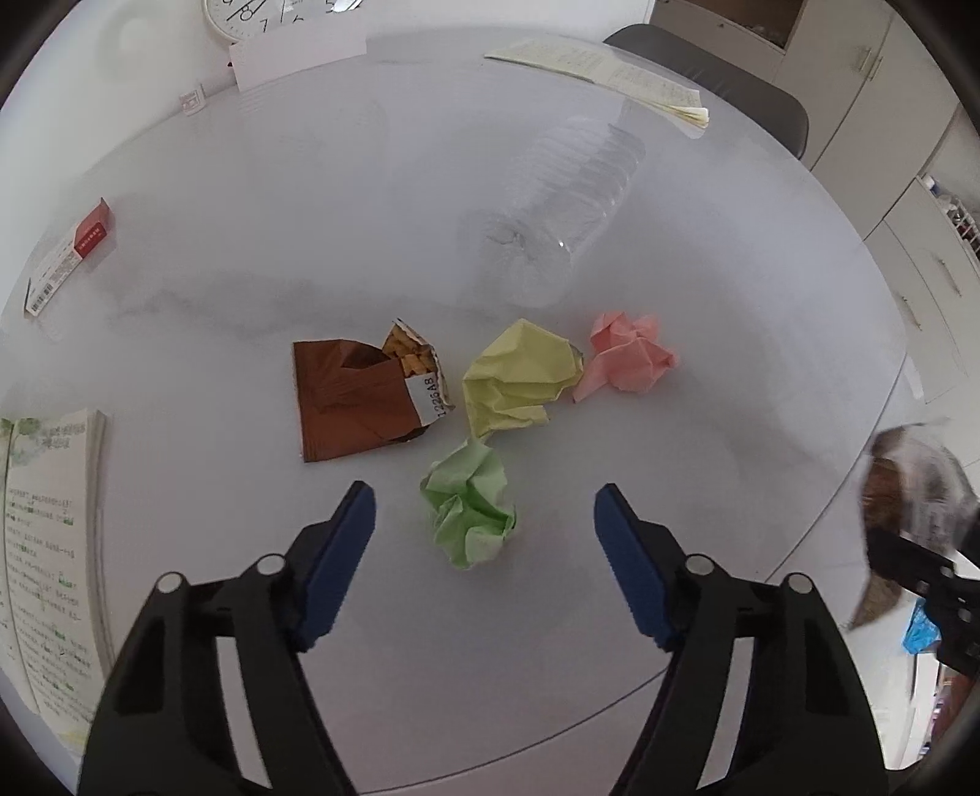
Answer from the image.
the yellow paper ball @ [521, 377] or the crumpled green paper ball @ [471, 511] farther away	The yellow paper ball
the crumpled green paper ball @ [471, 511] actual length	3.9 centimetres
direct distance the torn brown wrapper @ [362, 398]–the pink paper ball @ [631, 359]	11.4 centimetres
